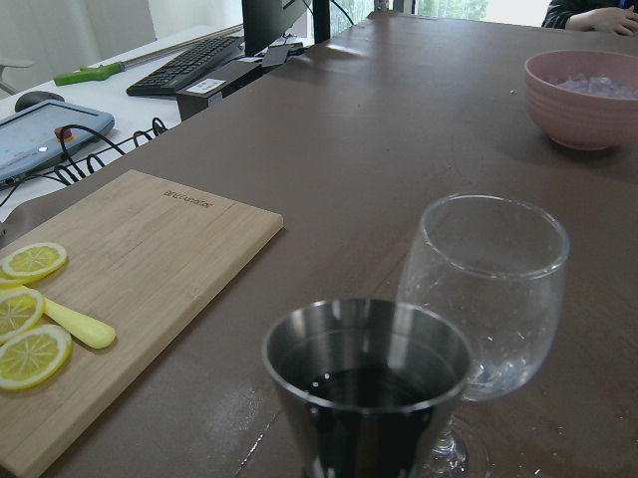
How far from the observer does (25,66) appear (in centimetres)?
183.6

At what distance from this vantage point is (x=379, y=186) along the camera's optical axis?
1.964 feet

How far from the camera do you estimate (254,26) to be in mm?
932

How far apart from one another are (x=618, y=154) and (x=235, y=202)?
1.739ft

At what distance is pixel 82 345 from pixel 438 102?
67.0cm

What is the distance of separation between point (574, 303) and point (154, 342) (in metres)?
0.379

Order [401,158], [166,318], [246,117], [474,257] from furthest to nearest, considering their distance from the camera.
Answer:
1. [246,117]
2. [401,158]
3. [166,318]
4. [474,257]

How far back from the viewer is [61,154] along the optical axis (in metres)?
0.866

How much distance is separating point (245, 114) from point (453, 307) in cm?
66.5

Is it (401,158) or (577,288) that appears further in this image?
(401,158)

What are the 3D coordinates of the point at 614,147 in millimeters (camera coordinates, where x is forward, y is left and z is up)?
(660, -421, 134)

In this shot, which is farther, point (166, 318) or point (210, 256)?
point (210, 256)

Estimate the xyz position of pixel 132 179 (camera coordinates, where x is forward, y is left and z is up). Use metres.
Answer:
(0.597, 0.241, 0.080)

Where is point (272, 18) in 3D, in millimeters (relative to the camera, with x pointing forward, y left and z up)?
(1005, 102, 485)

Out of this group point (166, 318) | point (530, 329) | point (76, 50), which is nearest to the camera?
point (530, 329)

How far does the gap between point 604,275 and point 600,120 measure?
236mm

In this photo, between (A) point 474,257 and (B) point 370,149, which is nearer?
(A) point 474,257

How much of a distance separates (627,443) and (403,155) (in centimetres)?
43.9

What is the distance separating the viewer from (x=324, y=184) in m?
0.604

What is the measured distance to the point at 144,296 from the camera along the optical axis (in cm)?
43.0

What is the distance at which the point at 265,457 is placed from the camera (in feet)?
1.067

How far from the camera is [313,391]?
0.633ft

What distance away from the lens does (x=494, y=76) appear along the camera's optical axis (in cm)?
89.8
